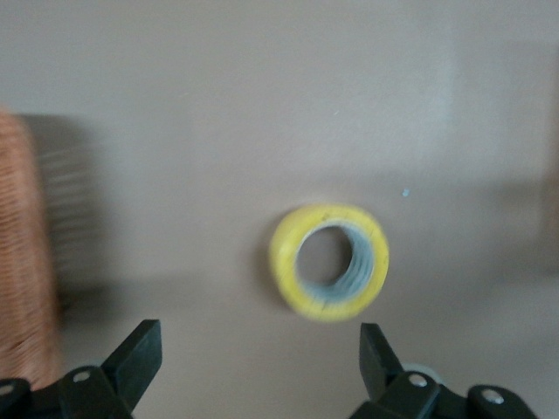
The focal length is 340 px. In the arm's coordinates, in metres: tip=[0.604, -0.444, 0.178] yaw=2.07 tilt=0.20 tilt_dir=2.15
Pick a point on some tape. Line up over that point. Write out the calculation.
Tape: pixel (329, 262)
Spot straight below the gripper: (235, 262)
Error right in the image: about 0.101 m
Error up in the image: about -0.006 m
Image right, in the arm's axes = (cos(yaw), sin(yaw)) = (cos(2.07), sin(2.07)) = (-0.479, 0.878)
Image up, in the arm's axes = (-sin(yaw), cos(yaw)) = (-0.878, -0.479)
Move = error right * image right + error up * image up = 0.101 * (-0.479, 0.878) + (-0.006) * (-0.878, -0.479) = (-0.043, 0.092) m
New position = tip + move = (0.604, -0.444) + (-0.043, 0.092) = (0.561, -0.352) m
Length of the move = sqrt((-0.043)^2 + 0.092^2) = 0.102 m
Lined up before moving (within 0.02 m)? 0.102 >= 0.02, so no
